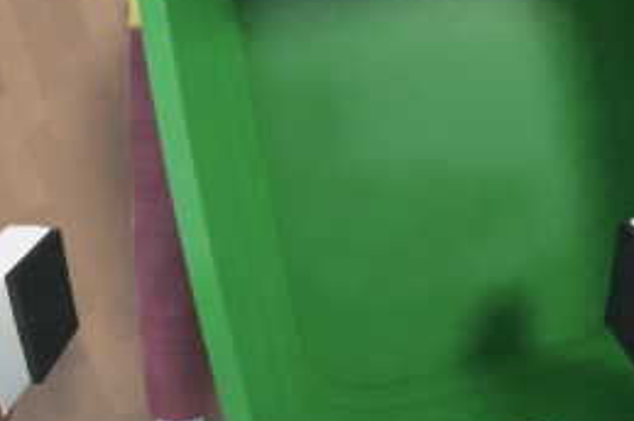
| fingertip plane to the bin near [493, 33] | 55mm |
| the marker near [162, 270] forward offset from fingertips along the tool axis | 27mm |
| the bin near [493, 33] vert. offset from the gripper axis, wrist cam | 41mm up |
| side shift to align with the bin near [493, 33] | 39mm to the right |
